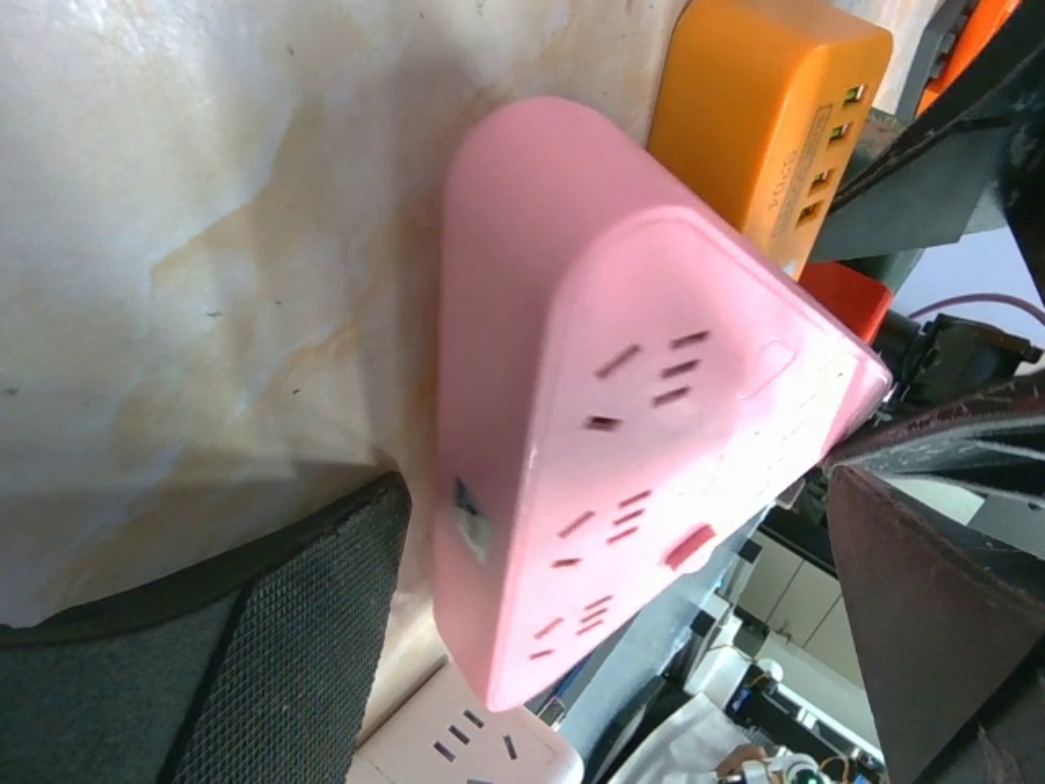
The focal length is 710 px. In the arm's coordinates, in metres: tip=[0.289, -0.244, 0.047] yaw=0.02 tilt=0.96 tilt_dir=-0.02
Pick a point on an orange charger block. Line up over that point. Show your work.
Orange charger block: pixel (773, 61)
Spot straight below the gripper: (619, 483)
Gap right in the image ≈ 0.067 m
Gap up in the image ≈ 0.061 m
Image right, in the arm's axes = (cos(yaw), sin(yaw)) = (cos(0.02), sin(0.02)) = (1.000, 0.020)
Image up, in the arm's axes = (-sin(yaw), cos(yaw)) = (-0.020, 1.000)
Move = gap right * image right + gap up * image up = 0.067 * (1.000, 0.020) + 0.061 * (-0.020, 1.000) = (0.066, 0.062) m
Goal = tip + move = (0.289, -0.244) + (0.066, 0.062) = (0.355, -0.182) m
Length of the move = sqrt(0.066^2 + 0.062^2) = 0.091 m
Lined up before moving (within 0.02 m)? 0.091 >= 0.02, so no
